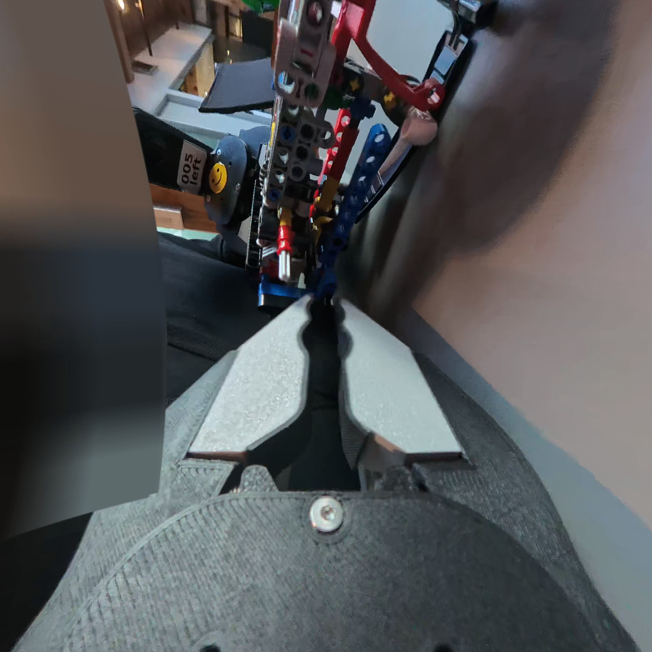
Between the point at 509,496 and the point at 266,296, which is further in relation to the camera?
the point at 266,296

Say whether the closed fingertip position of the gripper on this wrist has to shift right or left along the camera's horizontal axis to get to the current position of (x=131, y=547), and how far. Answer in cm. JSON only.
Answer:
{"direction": "left", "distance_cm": 3.4}

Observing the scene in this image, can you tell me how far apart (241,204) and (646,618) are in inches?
11.11

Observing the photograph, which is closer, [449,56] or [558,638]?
[558,638]

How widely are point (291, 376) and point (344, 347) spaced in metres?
0.033

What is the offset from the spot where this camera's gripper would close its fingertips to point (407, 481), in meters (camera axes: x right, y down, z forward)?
(0.018, 0.047, -0.095)

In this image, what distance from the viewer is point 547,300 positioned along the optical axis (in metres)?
0.069

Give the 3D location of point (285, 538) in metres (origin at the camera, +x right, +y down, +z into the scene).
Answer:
(-0.007, 0.036, 0.047)

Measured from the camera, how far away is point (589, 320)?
0.060 m

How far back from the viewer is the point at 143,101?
379.2 centimetres

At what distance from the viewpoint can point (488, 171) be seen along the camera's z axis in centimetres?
9.0

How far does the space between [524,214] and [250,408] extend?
0.306 feet

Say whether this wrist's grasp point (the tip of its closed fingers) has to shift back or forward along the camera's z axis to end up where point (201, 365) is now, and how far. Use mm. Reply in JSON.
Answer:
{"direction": "forward", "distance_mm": 87}

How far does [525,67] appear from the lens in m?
0.079

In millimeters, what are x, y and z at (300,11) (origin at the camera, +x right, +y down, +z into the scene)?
(-7, -86, 75)

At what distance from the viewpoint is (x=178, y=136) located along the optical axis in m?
0.213

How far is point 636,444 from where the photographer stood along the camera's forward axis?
0.052 meters

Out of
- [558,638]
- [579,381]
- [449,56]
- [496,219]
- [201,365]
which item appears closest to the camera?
[558,638]

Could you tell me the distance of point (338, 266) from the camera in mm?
249

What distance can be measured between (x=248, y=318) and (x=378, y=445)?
0.235 meters

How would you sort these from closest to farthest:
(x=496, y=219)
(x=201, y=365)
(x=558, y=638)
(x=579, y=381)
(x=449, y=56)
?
(x=558, y=638) < (x=579, y=381) < (x=496, y=219) < (x=449, y=56) < (x=201, y=365)

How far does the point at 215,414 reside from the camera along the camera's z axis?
7.3 centimetres

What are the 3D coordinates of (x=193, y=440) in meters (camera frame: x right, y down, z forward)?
(-0.032, 0.028, 0.066)

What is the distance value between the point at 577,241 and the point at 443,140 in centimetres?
7.7

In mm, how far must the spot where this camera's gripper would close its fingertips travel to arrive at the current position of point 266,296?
32

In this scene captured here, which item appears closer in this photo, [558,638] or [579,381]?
[558,638]
